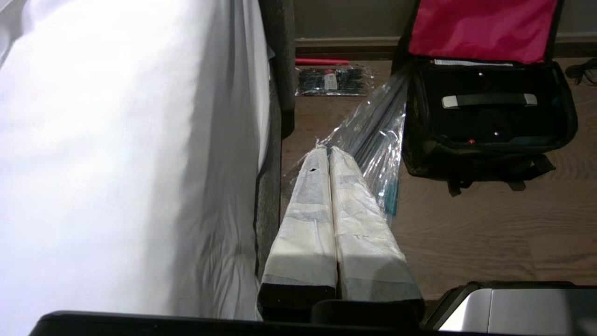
Say how far the spot at (x=170, y=307) is from the spot at (x=340, y=118).
(A) 375 millimeters
(B) 738 millimeters
(B) 738 millimeters

What is the distance between the camera and the spot at (x=340, y=118)?
(A) 848 millimeters
(B) 1243 millimeters
(A) 848 millimeters

How much distance separates the camera from the spot at (x=377, y=95)?
(A) 808 millimeters
(B) 376 millimeters
(C) 175 millimeters
(D) 81 millimeters
(A) 808 millimeters

